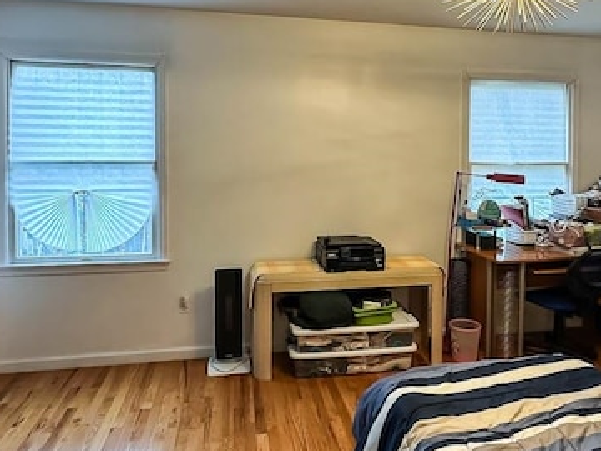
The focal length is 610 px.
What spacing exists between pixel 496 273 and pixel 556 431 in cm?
240

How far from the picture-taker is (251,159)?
442 centimetres

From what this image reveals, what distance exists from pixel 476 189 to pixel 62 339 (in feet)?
10.5

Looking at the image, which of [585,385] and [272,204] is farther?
[272,204]

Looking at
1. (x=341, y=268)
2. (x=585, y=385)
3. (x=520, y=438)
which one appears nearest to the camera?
(x=520, y=438)

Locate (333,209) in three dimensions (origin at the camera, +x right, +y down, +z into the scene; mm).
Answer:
(253, -115, 4522)

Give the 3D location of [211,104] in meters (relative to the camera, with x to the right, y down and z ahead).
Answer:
(-0.60, -0.84, 4.37)

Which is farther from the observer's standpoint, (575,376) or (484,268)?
(484,268)

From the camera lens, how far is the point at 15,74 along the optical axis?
4239 mm

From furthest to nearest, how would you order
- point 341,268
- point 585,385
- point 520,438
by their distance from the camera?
point 341,268 > point 585,385 > point 520,438

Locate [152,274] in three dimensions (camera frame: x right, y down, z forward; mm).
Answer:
(-1011, 350, 4391)

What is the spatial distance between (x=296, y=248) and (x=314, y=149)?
734 millimetres

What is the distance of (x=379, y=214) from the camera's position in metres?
4.57

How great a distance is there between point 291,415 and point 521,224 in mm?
2251

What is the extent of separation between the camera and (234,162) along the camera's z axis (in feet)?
14.5

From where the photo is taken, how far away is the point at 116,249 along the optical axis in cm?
437

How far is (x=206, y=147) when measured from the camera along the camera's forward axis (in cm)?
438

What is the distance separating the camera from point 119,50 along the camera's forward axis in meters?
4.26

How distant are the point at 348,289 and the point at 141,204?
1.55 metres

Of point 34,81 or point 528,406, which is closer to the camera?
point 528,406

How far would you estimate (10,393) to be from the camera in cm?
395

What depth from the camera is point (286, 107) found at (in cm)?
443

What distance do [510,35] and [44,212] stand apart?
3602 mm
